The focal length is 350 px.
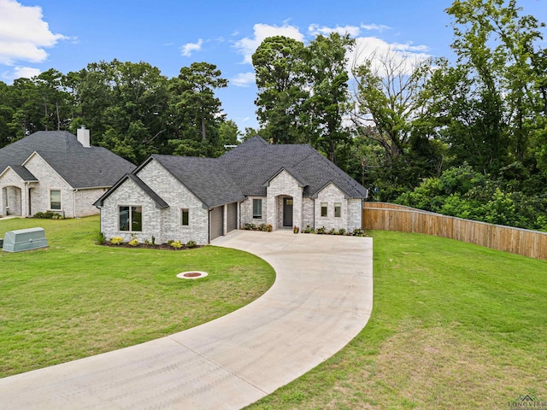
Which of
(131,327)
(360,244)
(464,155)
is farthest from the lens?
(464,155)

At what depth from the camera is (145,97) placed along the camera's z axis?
151 ft

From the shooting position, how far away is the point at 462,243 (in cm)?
1941

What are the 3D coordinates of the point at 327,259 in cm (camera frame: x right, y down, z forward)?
(237, 237, 1541)

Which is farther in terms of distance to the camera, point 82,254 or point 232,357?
point 82,254

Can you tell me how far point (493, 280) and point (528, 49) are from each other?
24.0 meters

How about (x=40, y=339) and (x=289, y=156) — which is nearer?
(x=40, y=339)

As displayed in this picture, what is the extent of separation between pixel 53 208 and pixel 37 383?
25303 mm

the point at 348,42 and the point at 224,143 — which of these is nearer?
the point at 348,42

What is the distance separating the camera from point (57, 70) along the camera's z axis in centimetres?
5338

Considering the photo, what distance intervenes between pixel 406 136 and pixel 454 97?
6.09m

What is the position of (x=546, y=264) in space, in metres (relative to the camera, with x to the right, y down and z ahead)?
(11.93, 2.59, 15.41)

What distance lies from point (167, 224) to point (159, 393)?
45.0 feet

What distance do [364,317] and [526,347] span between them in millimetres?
3348

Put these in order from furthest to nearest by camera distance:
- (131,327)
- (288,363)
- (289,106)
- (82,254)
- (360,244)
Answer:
(289,106) → (360,244) → (82,254) → (131,327) → (288,363)

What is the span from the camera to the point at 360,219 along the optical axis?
21.7 m

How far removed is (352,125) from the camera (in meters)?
38.1

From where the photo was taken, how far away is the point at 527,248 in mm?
16797

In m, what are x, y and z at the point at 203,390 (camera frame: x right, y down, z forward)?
(-1.12, 2.98, 5.66)

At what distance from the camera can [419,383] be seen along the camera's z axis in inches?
232

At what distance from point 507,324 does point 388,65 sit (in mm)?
34189

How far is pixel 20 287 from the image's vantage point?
1092 centimetres

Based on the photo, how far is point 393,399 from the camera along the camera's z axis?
5.42 meters
